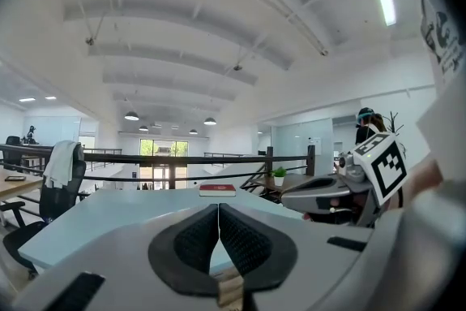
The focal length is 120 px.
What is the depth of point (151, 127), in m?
6.604
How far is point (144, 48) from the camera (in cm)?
266.4
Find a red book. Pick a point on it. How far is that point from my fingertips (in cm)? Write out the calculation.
Where the fingertips would meet: at (226, 202), depth ≈ 11.0 cm
Red book: at (218, 190), depth ≈ 92.4 cm
Forward = object depth − fingertip depth = 92.4 − 11.0 = 81.4 cm
Right of the fingertips ≈ -0.8 cm
Down from the fingertips ≈ 29.5 cm
Distance = √(forward² + right² + down²) = √(81.4² + (-0.8)² + 29.5²) = 86.6 cm
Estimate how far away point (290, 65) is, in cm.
320.9
